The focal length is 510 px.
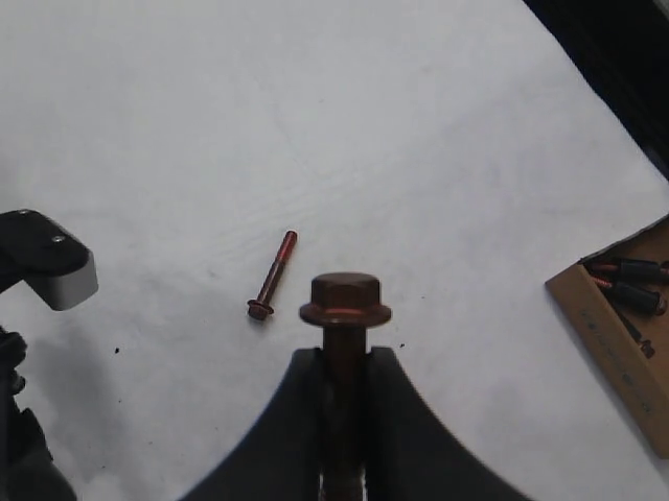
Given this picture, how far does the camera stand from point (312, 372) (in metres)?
0.095

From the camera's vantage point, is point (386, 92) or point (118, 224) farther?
point (386, 92)

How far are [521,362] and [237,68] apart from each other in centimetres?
34.5

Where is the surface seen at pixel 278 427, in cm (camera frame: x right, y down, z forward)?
(-0.9, 3.0, 7.8)

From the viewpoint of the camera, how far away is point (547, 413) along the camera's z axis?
38.4 cm

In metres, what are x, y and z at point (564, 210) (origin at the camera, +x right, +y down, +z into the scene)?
(0.196, -0.015, 0.449)

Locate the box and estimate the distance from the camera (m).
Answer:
(612, 325), 0.372 m

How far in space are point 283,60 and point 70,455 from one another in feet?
1.160

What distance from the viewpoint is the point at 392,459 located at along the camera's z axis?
0.228 ft

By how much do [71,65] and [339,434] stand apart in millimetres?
446

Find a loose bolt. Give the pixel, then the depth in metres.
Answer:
(274, 273), 0.390 metres

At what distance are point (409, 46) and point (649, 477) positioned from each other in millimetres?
409

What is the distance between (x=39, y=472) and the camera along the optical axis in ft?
0.669

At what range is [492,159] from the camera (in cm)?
45.9

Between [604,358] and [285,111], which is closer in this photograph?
[604,358]

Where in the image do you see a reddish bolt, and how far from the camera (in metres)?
(345, 303), 0.099 metres

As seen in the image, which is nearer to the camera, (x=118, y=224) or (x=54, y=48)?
(x=118, y=224)

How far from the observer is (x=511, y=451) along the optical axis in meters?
0.371

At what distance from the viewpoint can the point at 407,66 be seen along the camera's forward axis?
1.586 ft

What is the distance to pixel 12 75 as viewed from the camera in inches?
16.96
